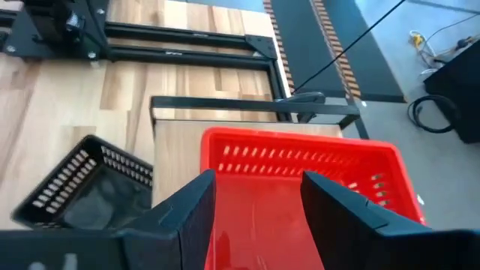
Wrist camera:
Q1. Gripper fingertips — closer to the black basket at pixel <99, 169> or the red basket at pixel <259, 160>? Tell me briefly.
A1. The red basket is nearest.

